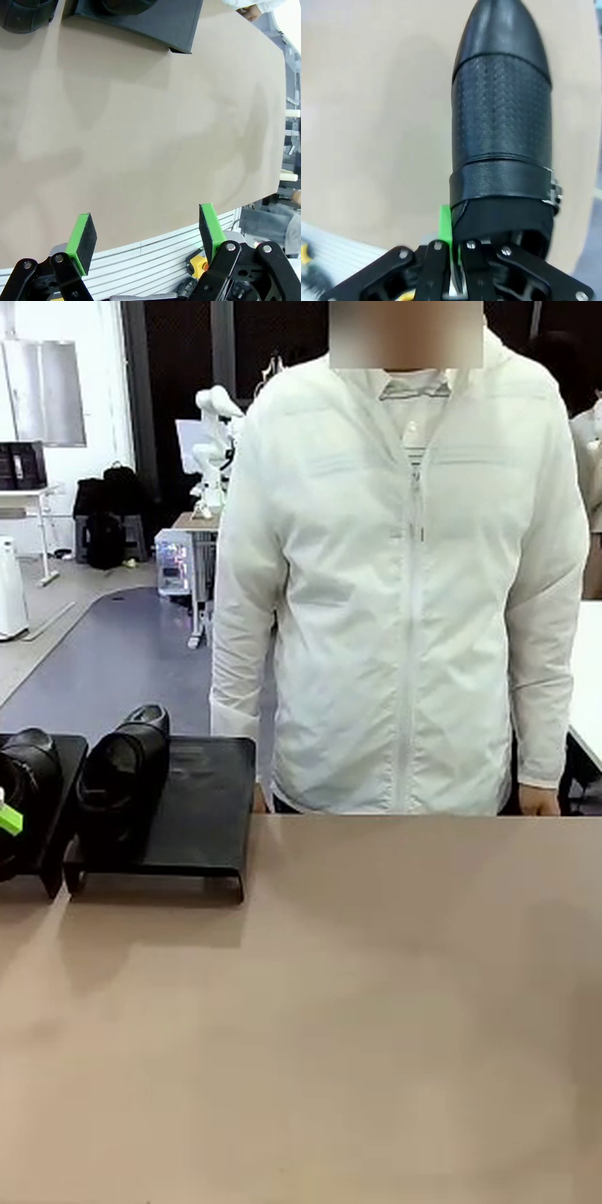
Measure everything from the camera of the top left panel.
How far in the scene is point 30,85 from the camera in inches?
11.08

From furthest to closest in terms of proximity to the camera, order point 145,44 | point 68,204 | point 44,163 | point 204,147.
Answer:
point 204,147 > point 145,44 > point 68,204 > point 44,163

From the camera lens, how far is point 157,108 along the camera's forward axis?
42.1 centimetres

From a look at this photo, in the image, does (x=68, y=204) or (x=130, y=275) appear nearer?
(x=68, y=204)

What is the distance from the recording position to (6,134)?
0.883 ft

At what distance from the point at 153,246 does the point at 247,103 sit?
505mm

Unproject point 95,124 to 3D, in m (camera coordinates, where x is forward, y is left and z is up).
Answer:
(0.351, 0.086, 0.041)

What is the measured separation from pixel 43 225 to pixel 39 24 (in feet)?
0.917

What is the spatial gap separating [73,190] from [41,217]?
6.6 centimetres

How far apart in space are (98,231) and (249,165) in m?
0.504

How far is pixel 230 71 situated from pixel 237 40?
0.356 ft

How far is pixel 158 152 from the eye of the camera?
0.433 m

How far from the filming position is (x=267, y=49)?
27.12 inches

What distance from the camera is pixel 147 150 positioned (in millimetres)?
418

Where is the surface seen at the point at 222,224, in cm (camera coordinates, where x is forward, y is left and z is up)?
(84.7, -29.1, -29.2)

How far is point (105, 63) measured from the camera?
346mm

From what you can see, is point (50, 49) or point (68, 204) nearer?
point (50, 49)

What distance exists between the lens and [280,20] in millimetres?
773

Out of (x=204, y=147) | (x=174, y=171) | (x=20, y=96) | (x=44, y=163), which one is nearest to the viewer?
(x=20, y=96)

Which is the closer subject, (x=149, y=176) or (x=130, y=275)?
(x=149, y=176)

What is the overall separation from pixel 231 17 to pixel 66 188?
602 millimetres

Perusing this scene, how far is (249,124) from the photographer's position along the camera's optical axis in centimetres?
63.5

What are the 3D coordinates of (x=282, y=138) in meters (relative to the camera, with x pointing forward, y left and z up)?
(0.820, -0.536, 0.051)
